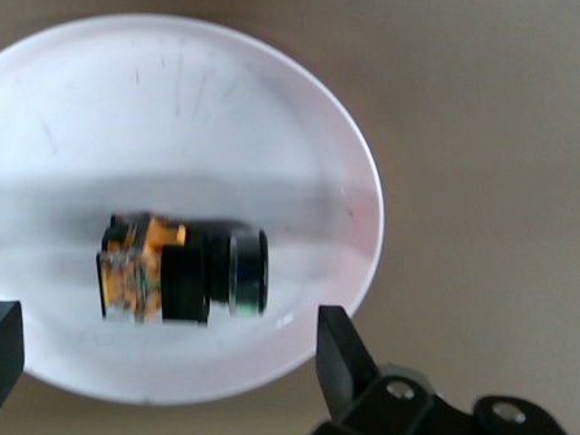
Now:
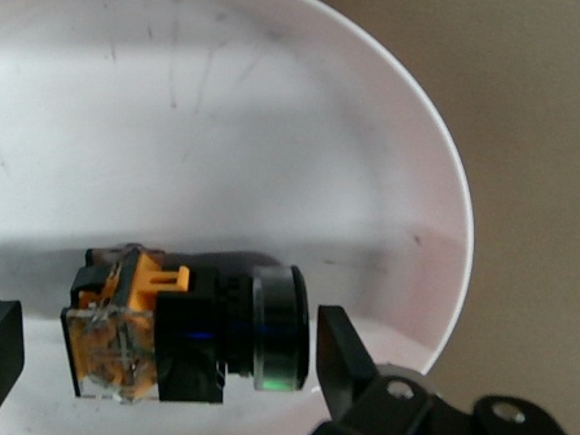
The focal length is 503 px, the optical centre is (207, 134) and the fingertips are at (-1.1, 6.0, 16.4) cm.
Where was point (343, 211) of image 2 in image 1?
[296, 188]
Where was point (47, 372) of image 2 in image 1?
[78, 305]
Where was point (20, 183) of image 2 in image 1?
[65, 164]
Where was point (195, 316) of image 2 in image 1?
[189, 263]
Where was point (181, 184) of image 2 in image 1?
[182, 167]
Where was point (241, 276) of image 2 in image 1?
[222, 235]
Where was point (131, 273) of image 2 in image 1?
[144, 232]
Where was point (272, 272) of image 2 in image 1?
[244, 233]
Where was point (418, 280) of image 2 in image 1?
[347, 235]
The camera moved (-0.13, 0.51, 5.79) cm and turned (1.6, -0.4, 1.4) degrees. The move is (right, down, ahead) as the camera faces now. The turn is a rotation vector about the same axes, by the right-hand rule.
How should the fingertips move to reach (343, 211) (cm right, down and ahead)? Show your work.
Match in image 1: (296, 188)
Lens distortion: small
With the camera's turn undone = (296, 188) rotated by (-1.6, 0.4, -1.4) degrees = (301, 200)
Parallax in x = 301 − 343 = -42 px
Pixels from centre = 301 − 207 = 94 px
Depth = (focal length × move right − pixels from centre × move ahead) / parallax = (503 × (-0.13) − 94 × 5.79) / (-42) = (-65.39 − 544.26) / (-42) = -609.65 / (-42) = 14.5 cm
Right of the camera = (x − centre x) × depth / focal length = (343 − 207) × 14.5 / 503 = 3.9 cm
Down from the camera = (y − centre y) × depth / focal length = (211 − 134) × 14.5 / 503 = 2.2 cm
From the fingertips = (right, down, depth) − fingertips = (3.9, 2.2, 14.5) − (-1.1, 6.0, 16.4) = (5.0, -3.8, -1.9) cm
If I closed now, would that point be between the fingertips? no
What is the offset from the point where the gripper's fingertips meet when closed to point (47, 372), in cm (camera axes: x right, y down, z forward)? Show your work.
Match in image 1: (78, 305)
Lens distortion: small
With the camera's turn undone = (78, 305) rotated by (-1.6, 0.4, -1.4) degrees = (85, 324)
Parallax in y = 324 − 372 = -48 px
Pixels from centre = 324 − 134 = 190 px
Depth = (focal length × move down − pixels from centre × move ahead) / parallax = (503 × 0.51 − 190 × 5.79) / (-48) = (256.53 − 1100.1) / (-48) = -843.57 / (-48) = 17.6 cm
Right of the camera = (x − centre x) × depth / focal length = (47 − 207) × 17.6 / 503 = -5.6 cm
Down from the camera = (y − centre y) × depth / focal length = (372 − 134) × 17.6 / 503 = 8.3 cm
From the fingertips = (right, down, depth) − fingertips = (-5.6, 8.3, 17.6) − (-1.1, 6.0, 16.4) = (-4.5, 2.3, 1.2) cm
If I closed now, would that point be between the fingertips? no
